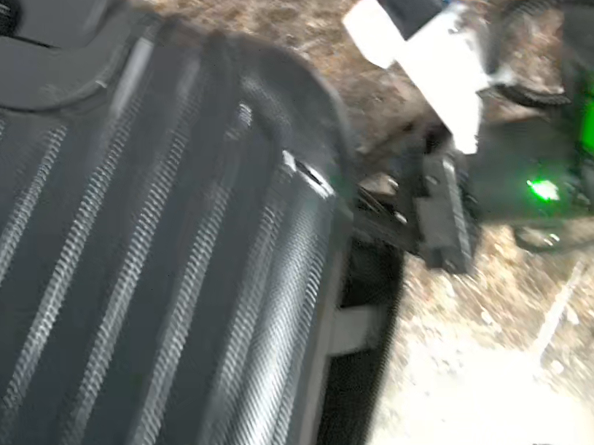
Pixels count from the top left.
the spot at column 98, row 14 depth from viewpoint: 0.193 meters
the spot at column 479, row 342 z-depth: 0.383 meters
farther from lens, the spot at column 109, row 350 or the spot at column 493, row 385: the spot at column 493, row 385
